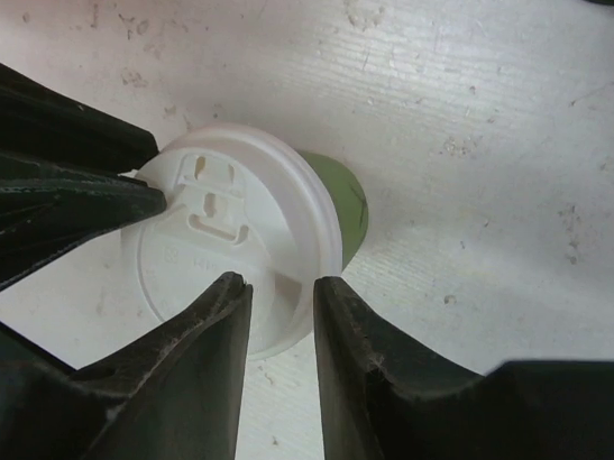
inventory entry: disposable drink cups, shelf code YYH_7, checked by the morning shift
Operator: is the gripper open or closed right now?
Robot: the gripper is open, with its fingers spread apart.
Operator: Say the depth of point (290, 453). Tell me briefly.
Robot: 31.9 cm or so.
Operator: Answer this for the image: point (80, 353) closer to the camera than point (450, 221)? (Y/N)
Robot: N
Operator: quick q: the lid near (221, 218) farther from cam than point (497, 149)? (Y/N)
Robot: N
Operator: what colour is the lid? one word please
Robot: white
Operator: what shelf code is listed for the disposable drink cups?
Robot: the shelf code listed is YYH_7.
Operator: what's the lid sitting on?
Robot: on top of a cup
